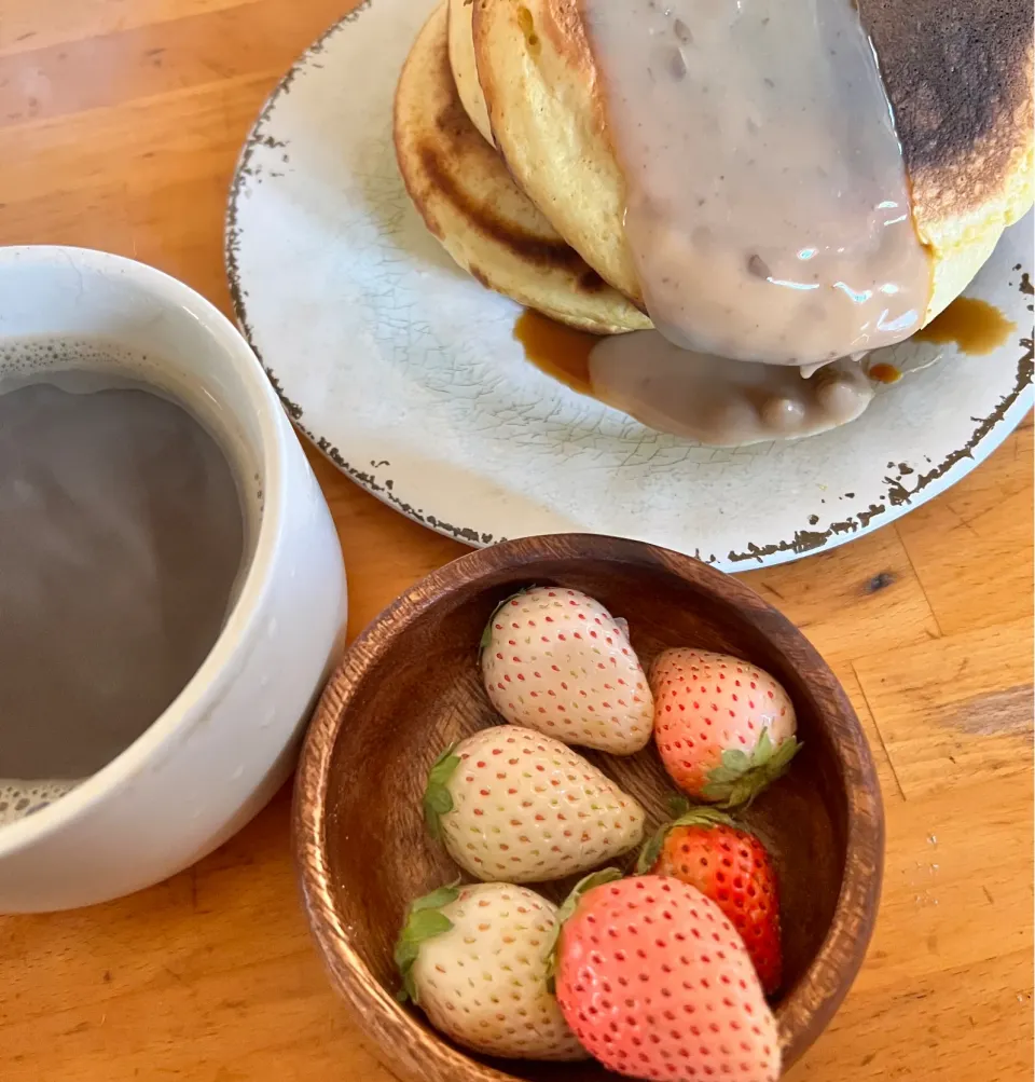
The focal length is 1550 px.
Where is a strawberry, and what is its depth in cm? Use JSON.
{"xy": [526, 807], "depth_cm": 30.9}
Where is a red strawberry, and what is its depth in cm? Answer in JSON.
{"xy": [723, 878], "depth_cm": 29.9}
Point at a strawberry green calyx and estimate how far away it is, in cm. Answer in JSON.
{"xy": [571, 909], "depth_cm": 29.6}
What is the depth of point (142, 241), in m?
0.438
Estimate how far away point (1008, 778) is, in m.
0.347
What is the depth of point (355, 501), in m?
0.389
